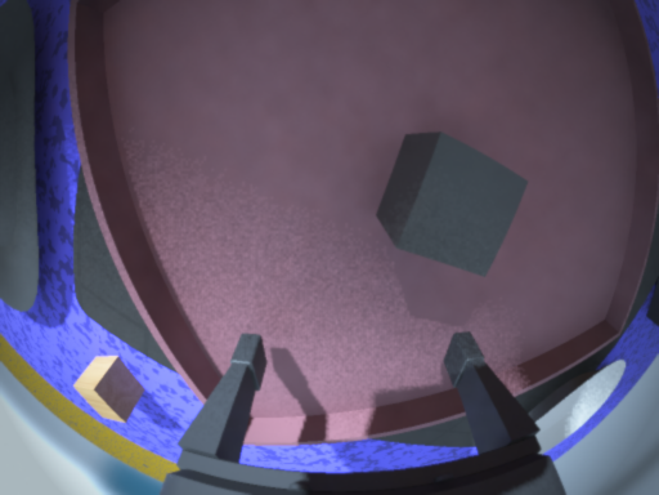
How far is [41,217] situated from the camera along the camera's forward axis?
92 millimetres

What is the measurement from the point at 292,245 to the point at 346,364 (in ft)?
0.210

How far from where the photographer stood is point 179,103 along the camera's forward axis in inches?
2.89

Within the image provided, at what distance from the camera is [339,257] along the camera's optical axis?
96 millimetres

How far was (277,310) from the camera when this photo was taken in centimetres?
10.5

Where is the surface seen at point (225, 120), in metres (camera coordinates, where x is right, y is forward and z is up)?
(-0.035, 0.077, 0.042)

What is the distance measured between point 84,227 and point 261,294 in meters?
0.101

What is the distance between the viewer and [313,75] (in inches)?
2.84

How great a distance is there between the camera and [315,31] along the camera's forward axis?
0.216 feet

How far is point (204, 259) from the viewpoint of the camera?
3.78 inches

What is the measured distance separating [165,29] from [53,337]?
0.251 meters

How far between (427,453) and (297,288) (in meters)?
0.210

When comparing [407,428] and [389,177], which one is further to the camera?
[407,428]

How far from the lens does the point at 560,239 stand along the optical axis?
93 millimetres

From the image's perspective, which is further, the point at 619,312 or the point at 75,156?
the point at 619,312

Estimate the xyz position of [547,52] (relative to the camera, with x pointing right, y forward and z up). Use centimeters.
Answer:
(9.1, 6.2, 8.1)
